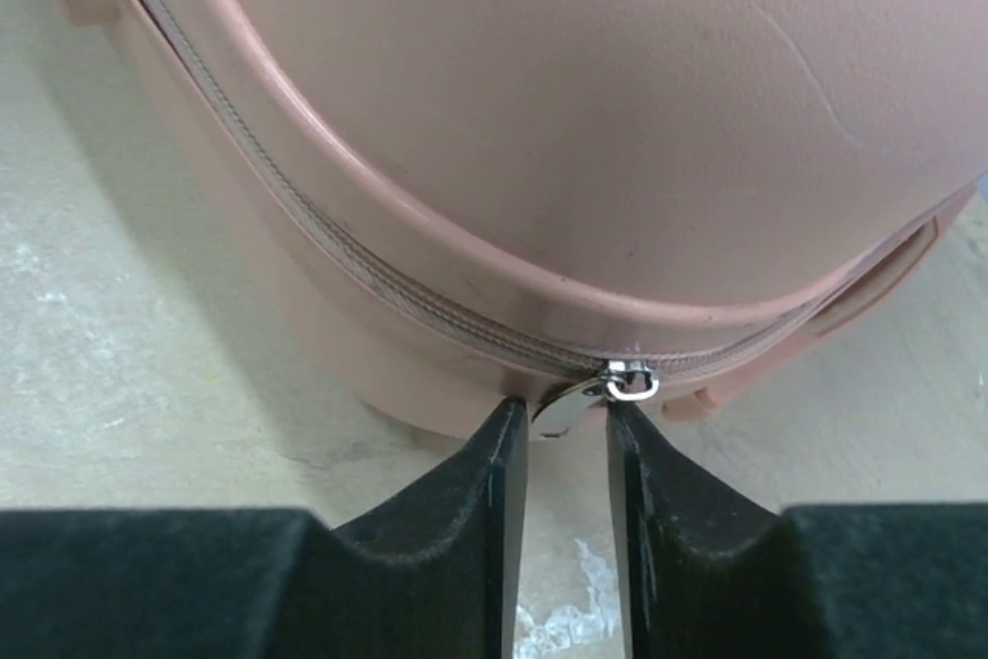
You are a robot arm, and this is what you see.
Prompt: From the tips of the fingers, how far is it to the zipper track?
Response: Approx. 1.2 in

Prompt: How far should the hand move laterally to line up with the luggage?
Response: Right 0.2 in

